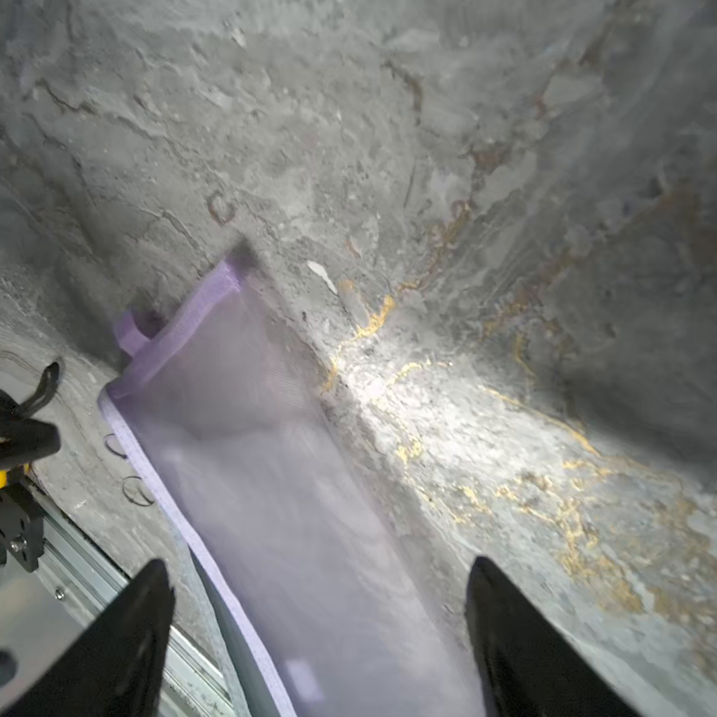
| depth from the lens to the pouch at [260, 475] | 191 mm |
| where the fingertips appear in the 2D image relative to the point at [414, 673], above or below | Above |
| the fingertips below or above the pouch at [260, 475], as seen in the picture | Below |
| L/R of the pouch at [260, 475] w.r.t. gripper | Left |
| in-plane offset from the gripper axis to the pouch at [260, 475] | Left: 30 mm and down: 45 mm |
